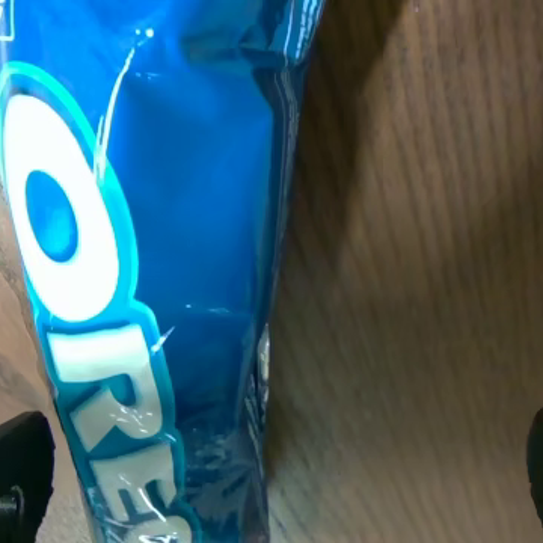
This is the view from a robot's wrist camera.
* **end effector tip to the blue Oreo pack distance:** 0.07 meters
